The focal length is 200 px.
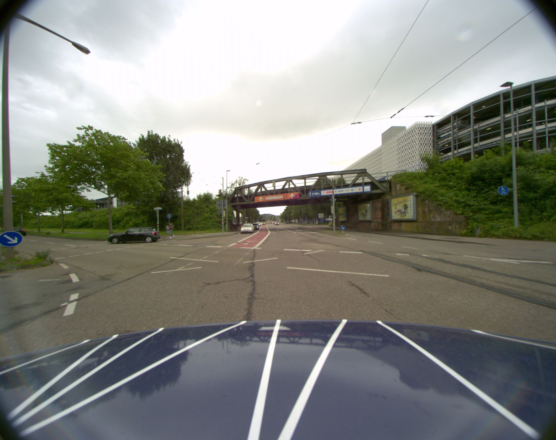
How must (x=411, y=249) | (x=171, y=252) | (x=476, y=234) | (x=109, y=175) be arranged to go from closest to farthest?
(x=411, y=249) → (x=171, y=252) → (x=476, y=234) → (x=109, y=175)

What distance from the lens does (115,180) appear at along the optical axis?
21318mm

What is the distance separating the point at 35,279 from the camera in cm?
635

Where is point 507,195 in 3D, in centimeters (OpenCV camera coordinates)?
(1497, -173, 1281)

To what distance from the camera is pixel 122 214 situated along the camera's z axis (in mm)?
47936

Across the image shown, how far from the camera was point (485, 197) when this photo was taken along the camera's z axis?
52.5 ft

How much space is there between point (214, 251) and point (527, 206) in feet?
71.0

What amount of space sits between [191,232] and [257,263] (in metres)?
23.3

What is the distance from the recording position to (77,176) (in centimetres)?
2035

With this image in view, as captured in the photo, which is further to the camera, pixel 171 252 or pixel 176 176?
pixel 176 176

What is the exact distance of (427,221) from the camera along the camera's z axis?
1871 cm

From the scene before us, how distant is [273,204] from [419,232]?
2566 cm

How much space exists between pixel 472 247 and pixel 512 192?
5.44 metres

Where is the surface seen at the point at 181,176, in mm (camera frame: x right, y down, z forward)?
(-16641, -7766, 33145)

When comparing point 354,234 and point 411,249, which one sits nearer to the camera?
point 411,249

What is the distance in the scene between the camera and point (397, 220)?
22507 millimetres

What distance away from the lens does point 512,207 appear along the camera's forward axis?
14.4 meters

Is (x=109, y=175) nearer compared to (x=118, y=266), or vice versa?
(x=118, y=266)

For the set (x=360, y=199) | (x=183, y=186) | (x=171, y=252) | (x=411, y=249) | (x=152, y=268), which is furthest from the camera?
(x=183, y=186)

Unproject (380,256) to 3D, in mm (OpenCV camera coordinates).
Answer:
(4685, 1578, 9044)

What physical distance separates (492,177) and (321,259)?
17.8m

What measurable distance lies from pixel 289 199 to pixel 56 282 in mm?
28443

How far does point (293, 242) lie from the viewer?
52.8 ft
